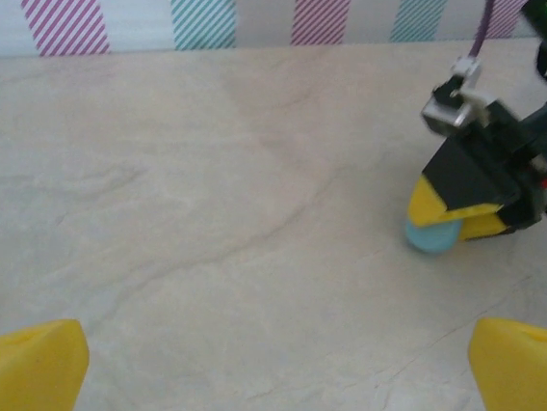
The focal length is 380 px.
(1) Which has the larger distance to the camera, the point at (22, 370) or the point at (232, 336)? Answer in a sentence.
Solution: My answer is the point at (232, 336).
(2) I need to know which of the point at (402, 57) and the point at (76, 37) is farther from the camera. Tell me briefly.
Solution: the point at (402, 57)
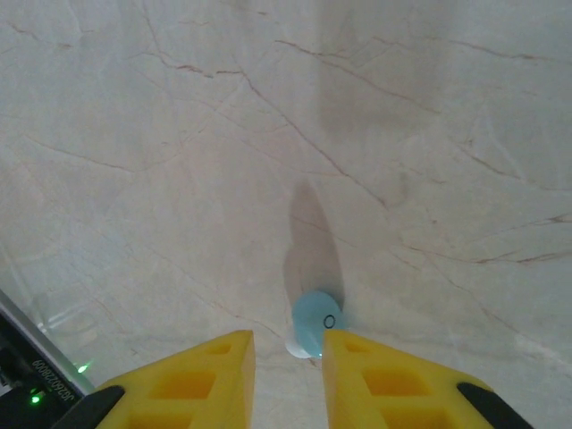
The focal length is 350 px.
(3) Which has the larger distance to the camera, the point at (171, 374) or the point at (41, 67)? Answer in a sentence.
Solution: My answer is the point at (41, 67).
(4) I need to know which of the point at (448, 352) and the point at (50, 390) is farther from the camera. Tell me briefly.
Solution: the point at (50, 390)
